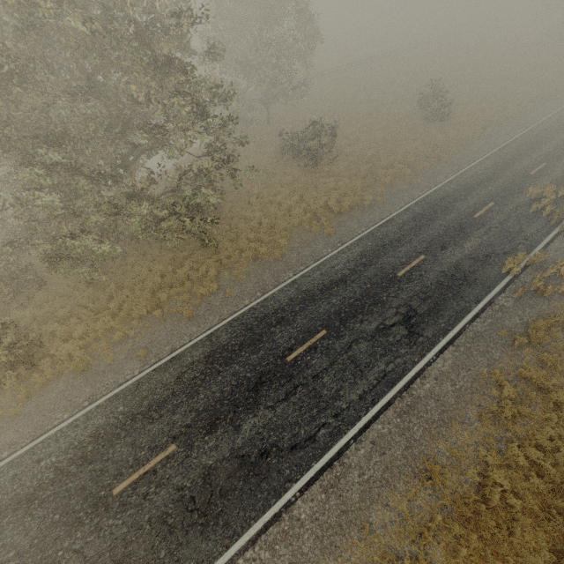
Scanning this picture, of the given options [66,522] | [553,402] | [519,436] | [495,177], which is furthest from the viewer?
[495,177]

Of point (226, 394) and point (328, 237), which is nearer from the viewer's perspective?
point (226, 394)

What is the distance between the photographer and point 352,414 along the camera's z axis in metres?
10.5

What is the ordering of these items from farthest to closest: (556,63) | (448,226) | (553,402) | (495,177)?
1. (556,63)
2. (495,177)
3. (448,226)
4. (553,402)

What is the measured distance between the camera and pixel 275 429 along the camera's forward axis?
10281 mm

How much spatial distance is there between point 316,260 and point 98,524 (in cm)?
1401

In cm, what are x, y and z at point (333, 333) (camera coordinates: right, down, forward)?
(233, 233, 1273)

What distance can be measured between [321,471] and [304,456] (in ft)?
2.21

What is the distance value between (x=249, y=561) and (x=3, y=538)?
7826 millimetres

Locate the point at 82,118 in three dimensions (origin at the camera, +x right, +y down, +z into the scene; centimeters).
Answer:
(-796, -652, 1125)

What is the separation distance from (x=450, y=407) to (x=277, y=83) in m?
28.3

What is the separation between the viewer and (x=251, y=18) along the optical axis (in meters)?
24.2

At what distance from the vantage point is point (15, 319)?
598 inches

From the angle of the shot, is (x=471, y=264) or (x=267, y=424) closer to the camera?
(x=267, y=424)

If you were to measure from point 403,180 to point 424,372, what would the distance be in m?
15.7

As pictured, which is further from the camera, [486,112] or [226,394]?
[486,112]

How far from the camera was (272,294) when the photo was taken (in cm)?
1474

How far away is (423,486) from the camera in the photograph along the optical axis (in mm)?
9031

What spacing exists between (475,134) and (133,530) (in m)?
34.2

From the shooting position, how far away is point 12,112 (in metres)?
10.4
